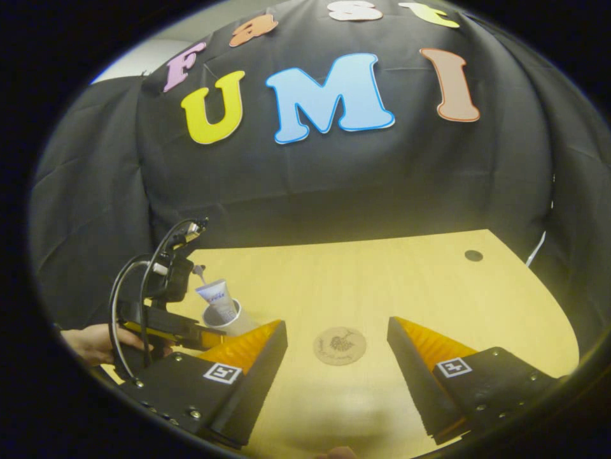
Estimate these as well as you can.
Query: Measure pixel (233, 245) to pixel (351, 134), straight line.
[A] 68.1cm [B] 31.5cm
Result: [A]
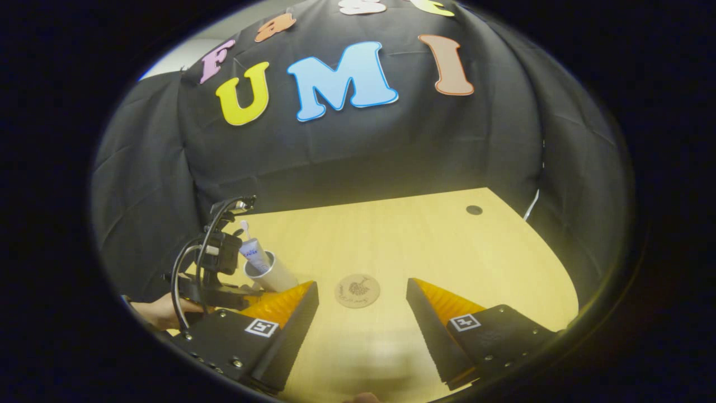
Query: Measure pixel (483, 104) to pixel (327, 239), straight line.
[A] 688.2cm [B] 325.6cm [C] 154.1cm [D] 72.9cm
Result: [D]
